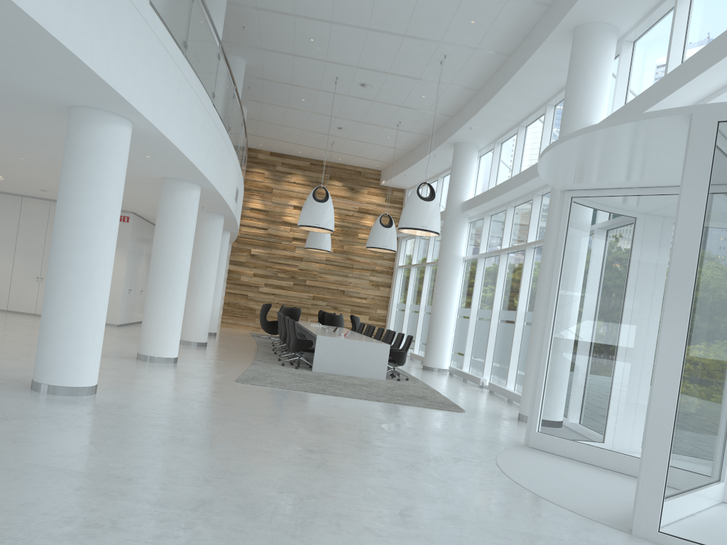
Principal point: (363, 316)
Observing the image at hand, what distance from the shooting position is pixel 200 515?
379 centimetres

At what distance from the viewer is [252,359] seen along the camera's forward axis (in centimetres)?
1331

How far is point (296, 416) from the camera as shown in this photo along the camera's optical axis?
24.6 feet

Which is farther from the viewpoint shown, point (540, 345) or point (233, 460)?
point (540, 345)

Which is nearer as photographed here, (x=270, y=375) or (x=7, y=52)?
(x=7, y=52)

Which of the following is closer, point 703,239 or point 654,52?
point 703,239

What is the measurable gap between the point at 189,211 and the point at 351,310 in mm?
13582

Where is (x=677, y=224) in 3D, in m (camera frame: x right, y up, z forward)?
(2.30, 0.67, 4.61)

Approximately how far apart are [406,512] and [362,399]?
5228 mm

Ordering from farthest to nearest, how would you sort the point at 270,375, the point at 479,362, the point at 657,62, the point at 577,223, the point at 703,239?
the point at 479,362 → the point at 270,375 → the point at 657,62 → the point at 577,223 → the point at 703,239

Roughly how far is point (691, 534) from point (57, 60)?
6213 millimetres

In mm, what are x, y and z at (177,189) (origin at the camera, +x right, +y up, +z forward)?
(-3112, 2109, 10512)

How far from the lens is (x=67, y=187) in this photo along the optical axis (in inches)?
265

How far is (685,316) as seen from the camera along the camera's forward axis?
4.52 m

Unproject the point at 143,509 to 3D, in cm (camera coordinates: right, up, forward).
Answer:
(-131, -116, 375)

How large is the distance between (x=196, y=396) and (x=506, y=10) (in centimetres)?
810

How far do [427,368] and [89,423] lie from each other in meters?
11.9

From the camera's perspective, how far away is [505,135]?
1538 centimetres

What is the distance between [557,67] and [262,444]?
901 centimetres

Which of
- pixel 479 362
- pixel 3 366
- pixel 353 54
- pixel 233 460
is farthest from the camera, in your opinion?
pixel 479 362

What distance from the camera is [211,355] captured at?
13.0 metres

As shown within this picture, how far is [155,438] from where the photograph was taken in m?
5.48

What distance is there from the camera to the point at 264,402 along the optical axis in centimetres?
812
